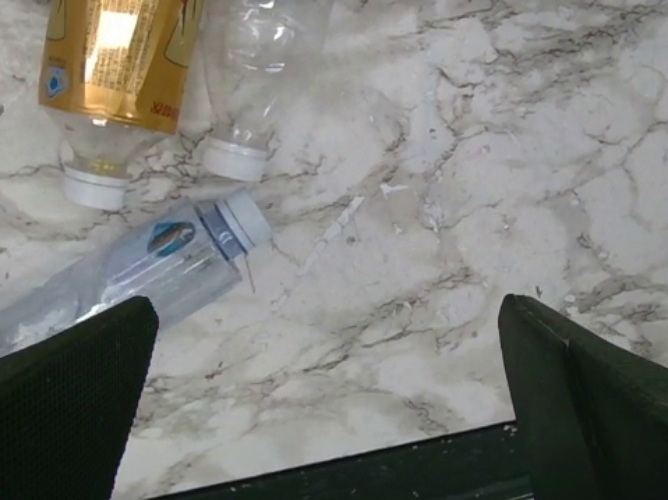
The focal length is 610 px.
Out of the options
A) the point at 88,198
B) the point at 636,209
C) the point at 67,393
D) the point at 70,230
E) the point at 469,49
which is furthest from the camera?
the point at 636,209

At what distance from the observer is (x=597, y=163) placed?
40.0 centimetres

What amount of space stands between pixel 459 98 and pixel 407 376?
0.184 m

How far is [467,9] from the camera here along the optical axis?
35.9cm

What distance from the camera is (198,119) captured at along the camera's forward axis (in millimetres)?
343

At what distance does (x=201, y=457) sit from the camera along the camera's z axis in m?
0.387

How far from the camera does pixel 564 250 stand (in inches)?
16.08

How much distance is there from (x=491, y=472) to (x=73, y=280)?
310 mm

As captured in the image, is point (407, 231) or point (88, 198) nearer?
point (88, 198)

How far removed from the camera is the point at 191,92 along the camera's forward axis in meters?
0.339

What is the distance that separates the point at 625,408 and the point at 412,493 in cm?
37.3

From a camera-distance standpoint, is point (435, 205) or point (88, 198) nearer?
point (88, 198)

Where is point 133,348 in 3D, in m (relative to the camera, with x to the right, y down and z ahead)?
(-0.044, 0.022, 0.136)

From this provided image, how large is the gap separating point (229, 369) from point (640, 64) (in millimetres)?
334

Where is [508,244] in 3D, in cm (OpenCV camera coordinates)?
(11.6, -0.4, 39.9)

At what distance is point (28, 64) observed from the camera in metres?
0.319

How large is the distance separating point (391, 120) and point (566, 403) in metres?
0.281

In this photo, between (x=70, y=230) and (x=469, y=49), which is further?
(x=469, y=49)

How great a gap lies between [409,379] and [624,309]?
16.7cm

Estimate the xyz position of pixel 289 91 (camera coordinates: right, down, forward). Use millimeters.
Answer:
(-25, -92, 348)

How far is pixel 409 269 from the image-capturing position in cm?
38.8

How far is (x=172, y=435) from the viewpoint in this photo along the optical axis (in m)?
0.379

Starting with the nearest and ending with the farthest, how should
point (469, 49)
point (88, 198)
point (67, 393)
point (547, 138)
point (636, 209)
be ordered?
1. point (67, 393)
2. point (88, 198)
3. point (469, 49)
4. point (547, 138)
5. point (636, 209)
